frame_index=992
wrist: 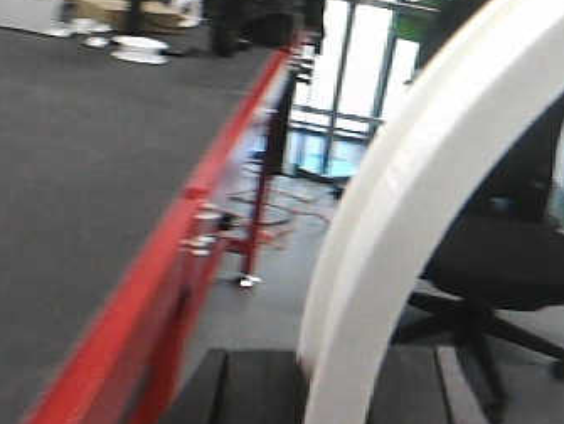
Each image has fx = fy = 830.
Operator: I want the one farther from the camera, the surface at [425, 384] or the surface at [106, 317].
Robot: the surface at [106, 317]
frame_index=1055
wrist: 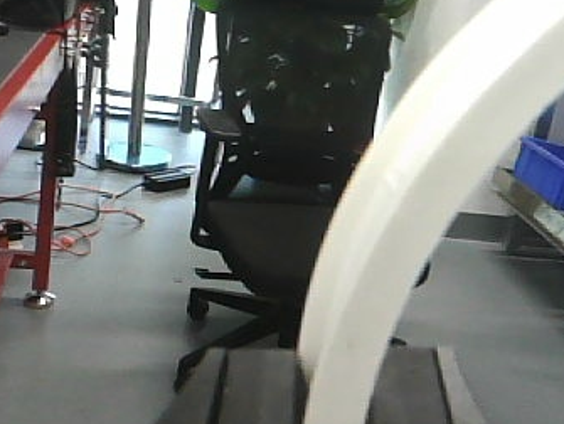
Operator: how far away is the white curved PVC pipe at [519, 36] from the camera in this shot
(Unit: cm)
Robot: 8.1 cm
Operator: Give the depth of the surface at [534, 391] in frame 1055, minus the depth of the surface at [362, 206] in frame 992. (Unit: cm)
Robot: 213.8 cm
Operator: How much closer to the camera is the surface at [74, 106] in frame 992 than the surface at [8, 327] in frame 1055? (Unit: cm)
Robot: 79.4 cm
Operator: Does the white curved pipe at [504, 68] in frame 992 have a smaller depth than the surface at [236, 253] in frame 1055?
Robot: yep
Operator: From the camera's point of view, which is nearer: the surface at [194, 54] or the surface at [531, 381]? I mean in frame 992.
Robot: the surface at [194, 54]
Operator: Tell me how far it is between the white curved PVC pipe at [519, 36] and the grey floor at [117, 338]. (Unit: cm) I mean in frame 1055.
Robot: 219.3 cm
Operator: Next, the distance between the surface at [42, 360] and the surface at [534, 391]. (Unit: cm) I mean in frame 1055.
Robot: 123.7 cm
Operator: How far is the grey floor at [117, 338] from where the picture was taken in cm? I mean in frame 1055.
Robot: 220.4 cm
